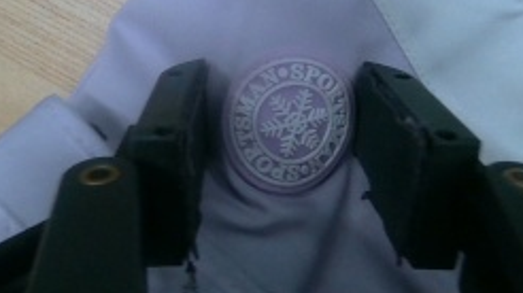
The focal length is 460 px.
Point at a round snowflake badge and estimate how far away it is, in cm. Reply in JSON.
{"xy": [288, 124], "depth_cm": 9.5}
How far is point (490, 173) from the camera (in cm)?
6.7
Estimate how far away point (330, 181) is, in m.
0.096
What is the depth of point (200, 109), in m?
0.090
